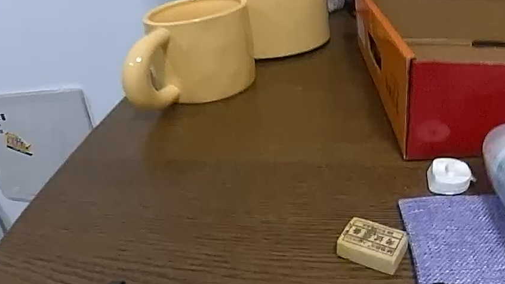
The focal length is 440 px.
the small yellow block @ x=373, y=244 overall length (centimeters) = 3.4
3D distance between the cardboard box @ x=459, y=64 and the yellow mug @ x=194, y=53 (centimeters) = 21.4
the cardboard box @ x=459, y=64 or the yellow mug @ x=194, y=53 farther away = yellow mug
